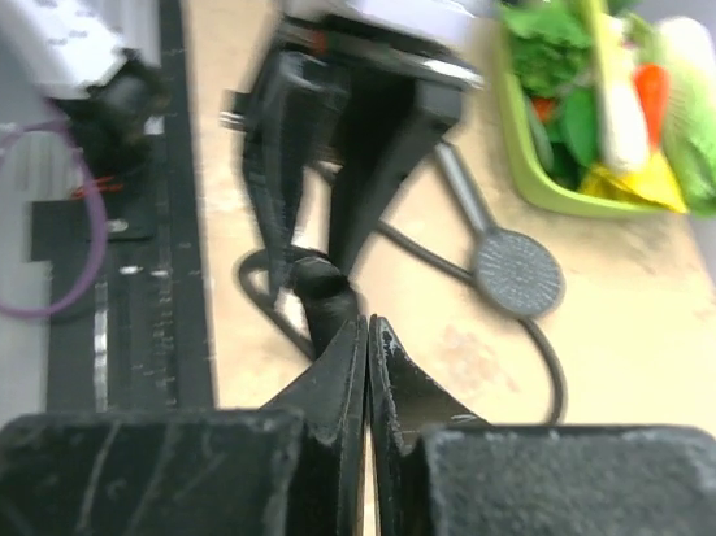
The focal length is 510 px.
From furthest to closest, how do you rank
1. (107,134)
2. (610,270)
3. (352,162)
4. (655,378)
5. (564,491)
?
(610,270), (655,378), (107,134), (352,162), (564,491)

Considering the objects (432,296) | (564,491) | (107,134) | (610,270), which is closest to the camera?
(564,491)

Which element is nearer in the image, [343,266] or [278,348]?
[343,266]

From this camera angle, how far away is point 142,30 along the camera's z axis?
24.89 inches

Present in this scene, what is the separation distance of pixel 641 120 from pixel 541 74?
13.9 cm

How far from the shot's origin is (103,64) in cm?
42.6

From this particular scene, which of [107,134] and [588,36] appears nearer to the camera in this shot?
[107,134]

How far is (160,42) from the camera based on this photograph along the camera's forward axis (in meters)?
0.639

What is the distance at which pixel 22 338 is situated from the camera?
0.480 meters

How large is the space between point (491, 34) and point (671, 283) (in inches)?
18.23

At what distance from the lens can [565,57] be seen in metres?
0.635

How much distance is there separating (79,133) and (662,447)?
20.77 inches

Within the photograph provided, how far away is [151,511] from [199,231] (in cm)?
56.2

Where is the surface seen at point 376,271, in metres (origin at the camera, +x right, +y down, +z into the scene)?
(0.022, 0.004, 0.602)

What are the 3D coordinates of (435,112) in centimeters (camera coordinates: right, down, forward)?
(2.9, -5.7, 18.6)

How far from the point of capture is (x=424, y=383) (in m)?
0.096

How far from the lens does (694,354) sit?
0.677 metres

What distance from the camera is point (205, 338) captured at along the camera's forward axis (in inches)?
20.83

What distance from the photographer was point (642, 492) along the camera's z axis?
3.0 centimetres

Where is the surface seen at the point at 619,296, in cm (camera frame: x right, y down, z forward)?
(35.4, 3.9, 67.9)

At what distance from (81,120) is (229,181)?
0.576 ft

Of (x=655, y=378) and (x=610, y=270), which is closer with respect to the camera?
(x=655, y=378)

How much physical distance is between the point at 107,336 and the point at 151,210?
14.1 centimetres
